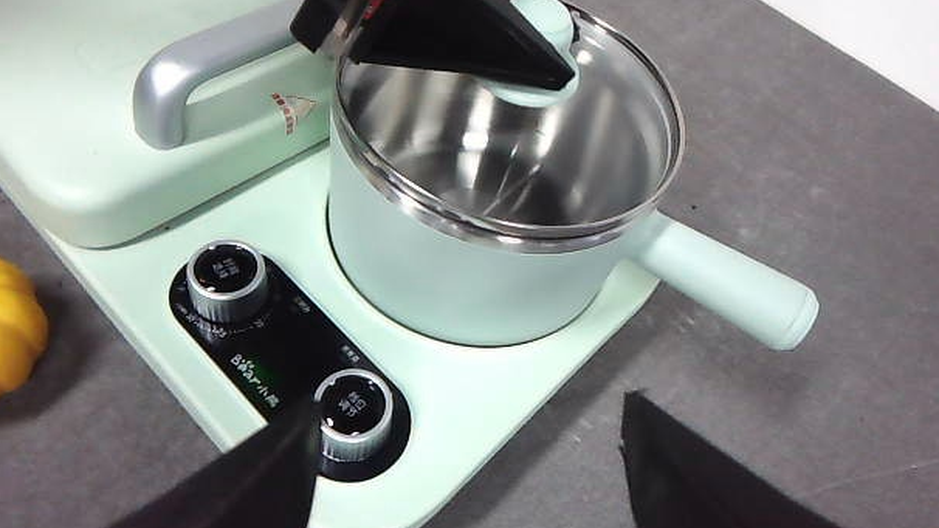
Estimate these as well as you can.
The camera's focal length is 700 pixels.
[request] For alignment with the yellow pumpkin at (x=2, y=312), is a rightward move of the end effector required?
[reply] No.
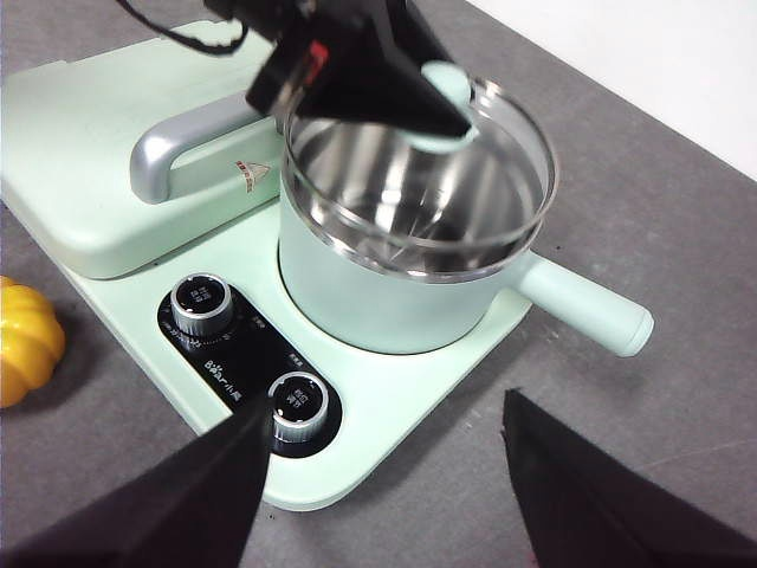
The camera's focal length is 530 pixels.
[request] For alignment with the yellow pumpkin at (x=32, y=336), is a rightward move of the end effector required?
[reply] No.
